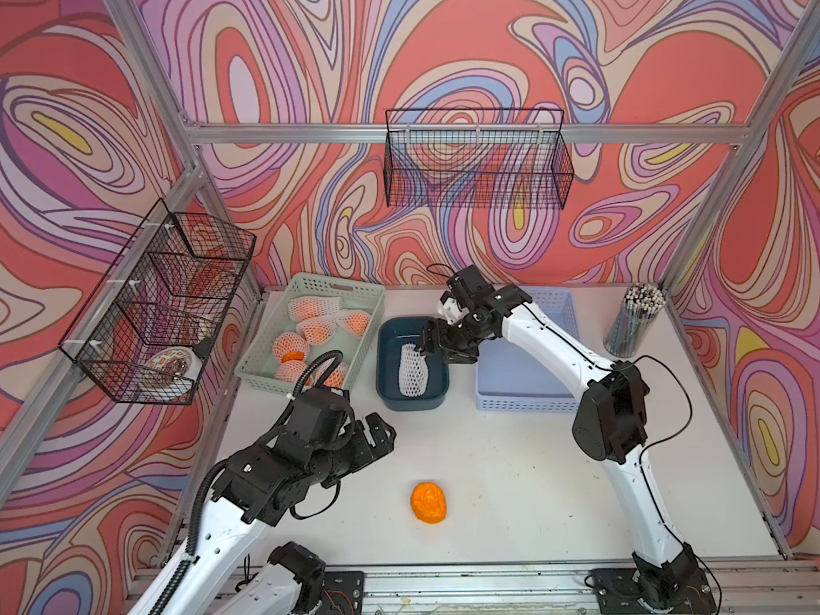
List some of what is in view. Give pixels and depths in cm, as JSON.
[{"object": "cup of pencils", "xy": [642, 302], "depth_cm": 94.1}, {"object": "item in left wire basket", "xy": [173, 369], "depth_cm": 71.5}, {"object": "netted orange left middle", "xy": [288, 342], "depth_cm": 101.0}, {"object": "netted orange back right", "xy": [355, 321], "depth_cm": 107.1}]
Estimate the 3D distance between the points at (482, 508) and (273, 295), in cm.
80.5
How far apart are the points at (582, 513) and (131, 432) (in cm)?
85.5
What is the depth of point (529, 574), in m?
0.78
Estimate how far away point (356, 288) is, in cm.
113.6
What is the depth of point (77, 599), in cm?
65.0
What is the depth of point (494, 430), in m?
0.97
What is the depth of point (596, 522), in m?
0.83
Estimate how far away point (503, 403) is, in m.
0.94
